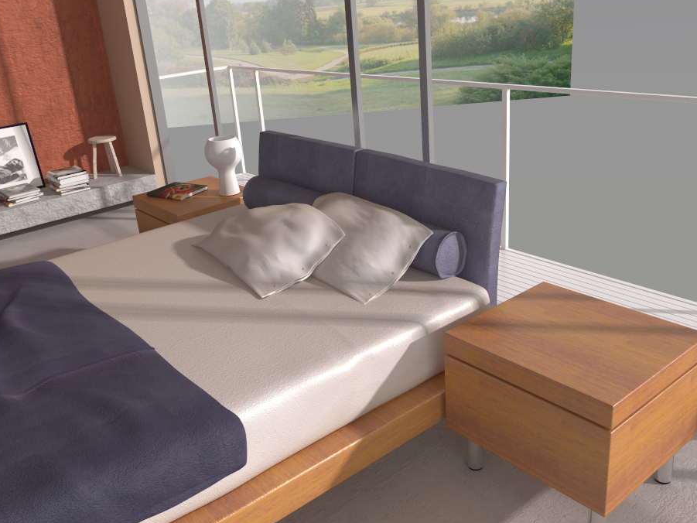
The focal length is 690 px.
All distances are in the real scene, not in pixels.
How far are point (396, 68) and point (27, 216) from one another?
59.5 ft

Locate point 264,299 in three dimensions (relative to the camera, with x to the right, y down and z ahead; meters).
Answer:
(-0.33, 0.15, 2.69)

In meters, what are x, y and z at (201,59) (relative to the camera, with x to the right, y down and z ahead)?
(-4.73, -6.51, 21.91)

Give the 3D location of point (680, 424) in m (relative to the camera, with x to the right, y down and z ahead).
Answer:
(1.07, 0.52, 2.23)

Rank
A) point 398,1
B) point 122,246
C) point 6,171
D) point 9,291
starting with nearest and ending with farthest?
point 9,291 < point 122,246 < point 6,171 < point 398,1

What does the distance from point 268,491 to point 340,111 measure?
838 inches

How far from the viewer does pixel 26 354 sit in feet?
7.65

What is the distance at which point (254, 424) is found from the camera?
2.04 m

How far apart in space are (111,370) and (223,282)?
745mm

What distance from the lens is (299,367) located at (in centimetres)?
219

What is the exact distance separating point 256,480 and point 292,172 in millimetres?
1914

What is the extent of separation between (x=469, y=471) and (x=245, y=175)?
4.50 m

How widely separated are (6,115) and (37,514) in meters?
4.85

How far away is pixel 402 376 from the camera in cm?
241

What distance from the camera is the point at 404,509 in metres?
2.37

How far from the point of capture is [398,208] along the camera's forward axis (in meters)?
3.05

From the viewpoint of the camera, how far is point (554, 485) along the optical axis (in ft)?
7.07

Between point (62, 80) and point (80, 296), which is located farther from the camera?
point (62, 80)

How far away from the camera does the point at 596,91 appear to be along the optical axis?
11.4 feet

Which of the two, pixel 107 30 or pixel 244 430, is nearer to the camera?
pixel 244 430

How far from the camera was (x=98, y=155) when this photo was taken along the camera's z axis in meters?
6.20

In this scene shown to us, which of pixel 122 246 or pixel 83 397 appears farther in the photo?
pixel 122 246

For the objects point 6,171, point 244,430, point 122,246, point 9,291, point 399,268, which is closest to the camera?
point 244,430
